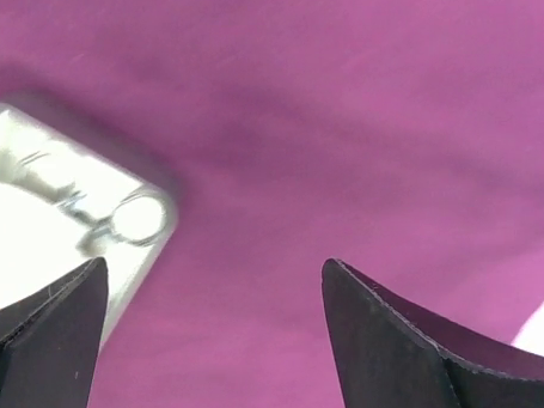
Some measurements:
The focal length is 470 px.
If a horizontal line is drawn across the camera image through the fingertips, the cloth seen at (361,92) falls above it.
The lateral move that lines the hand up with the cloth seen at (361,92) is 57 mm right.
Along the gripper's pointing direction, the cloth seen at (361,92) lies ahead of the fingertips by 72 mm.
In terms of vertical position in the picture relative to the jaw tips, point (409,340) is further down.
